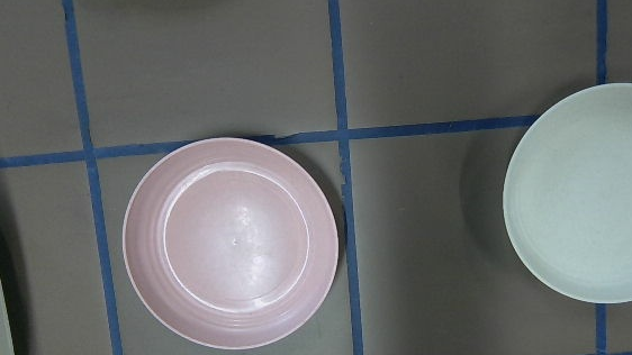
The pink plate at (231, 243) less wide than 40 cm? Yep
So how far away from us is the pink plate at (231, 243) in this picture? 507 mm
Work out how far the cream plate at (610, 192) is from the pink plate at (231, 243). 364 mm
